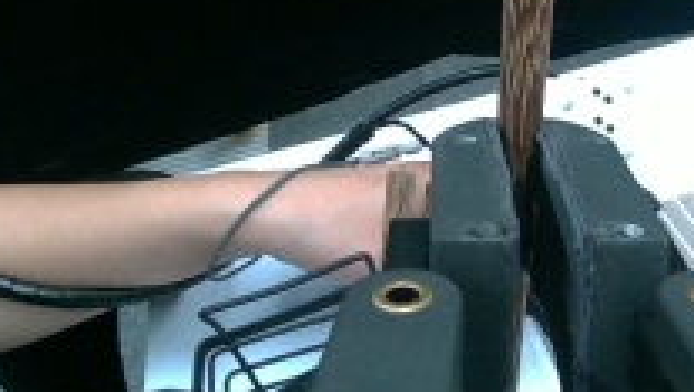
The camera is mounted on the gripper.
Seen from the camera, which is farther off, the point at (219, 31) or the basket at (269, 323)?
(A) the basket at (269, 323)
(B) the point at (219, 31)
B

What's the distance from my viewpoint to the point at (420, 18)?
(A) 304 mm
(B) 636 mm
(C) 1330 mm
C

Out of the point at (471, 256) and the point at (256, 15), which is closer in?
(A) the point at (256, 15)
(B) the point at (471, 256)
B

